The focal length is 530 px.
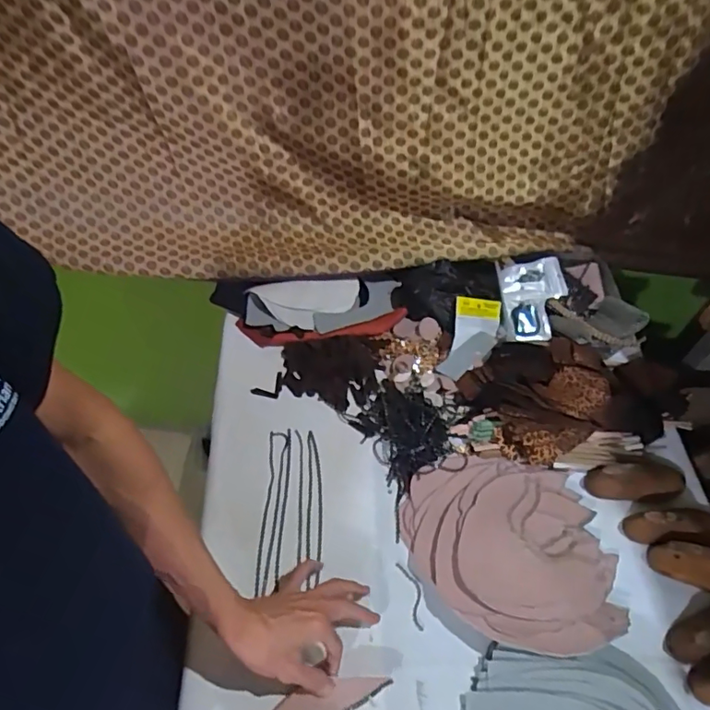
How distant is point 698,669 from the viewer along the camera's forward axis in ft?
2.03

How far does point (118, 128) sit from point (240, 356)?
39.2 cm

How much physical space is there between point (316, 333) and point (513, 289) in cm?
33.7

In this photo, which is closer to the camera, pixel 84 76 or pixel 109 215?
pixel 84 76

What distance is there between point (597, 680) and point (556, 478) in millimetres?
245

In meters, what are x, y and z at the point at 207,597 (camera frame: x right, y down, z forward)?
(-0.133, 0.219, 0.481)

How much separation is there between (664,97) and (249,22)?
1.951ft

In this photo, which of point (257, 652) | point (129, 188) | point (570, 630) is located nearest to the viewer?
point (257, 652)

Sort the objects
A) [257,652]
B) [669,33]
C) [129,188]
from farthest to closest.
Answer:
[129,188]
[669,33]
[257,652]

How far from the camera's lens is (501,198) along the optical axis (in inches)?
34.79

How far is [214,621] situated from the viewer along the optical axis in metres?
0.49

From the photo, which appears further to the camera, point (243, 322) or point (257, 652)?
point (243, 322)

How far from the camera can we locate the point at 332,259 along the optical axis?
880mm

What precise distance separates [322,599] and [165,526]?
0.20m

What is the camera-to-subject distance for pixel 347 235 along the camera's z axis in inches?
37.31

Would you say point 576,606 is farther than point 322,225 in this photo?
No

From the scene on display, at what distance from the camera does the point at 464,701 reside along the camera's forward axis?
57.7cm

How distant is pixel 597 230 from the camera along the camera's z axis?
0.97 metres

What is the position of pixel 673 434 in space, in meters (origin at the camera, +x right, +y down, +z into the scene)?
(0.479, 0.120, 0.800)

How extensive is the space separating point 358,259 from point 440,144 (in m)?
0.22

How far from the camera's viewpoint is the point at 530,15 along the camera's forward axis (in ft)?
2.25

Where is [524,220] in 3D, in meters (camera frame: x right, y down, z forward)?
(0.311, -0.246, 0.978)

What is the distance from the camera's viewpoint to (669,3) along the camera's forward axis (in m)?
0.67
